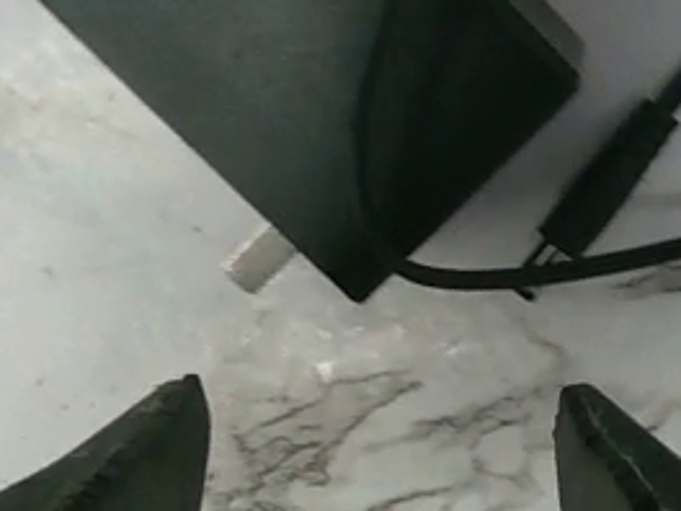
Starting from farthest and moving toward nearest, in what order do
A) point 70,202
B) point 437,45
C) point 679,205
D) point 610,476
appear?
point 70,202 > point 679,205 > point 437,45 > point 610,476

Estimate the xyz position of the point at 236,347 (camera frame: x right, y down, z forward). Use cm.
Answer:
(-1.9, 1.7, 18.7)

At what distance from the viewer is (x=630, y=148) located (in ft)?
0.492

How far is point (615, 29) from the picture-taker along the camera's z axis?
149 millimetres

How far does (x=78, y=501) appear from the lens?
100 millimetres

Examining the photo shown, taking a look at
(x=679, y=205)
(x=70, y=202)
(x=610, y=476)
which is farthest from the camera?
(x=70, y=202)

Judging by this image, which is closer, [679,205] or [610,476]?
[610,476]

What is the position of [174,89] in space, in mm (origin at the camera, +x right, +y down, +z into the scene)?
(-22, -22, 136)

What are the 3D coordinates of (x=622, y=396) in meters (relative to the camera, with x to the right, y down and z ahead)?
(0.049, 0.024, 0.171)

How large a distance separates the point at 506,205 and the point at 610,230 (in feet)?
0.056

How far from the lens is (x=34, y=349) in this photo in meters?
0.199

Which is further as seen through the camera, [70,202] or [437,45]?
[70,202]

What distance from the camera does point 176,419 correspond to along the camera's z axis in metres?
0.132

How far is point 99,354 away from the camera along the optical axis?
0.642 ft

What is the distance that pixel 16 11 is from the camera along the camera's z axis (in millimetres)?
173

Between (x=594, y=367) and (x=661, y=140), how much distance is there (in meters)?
0.042

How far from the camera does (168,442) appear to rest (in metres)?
0.129

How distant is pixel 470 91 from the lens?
0.415ft

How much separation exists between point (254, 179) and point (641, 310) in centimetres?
7.0

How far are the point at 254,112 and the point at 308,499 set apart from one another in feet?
0.297

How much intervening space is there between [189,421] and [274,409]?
0.050 meters
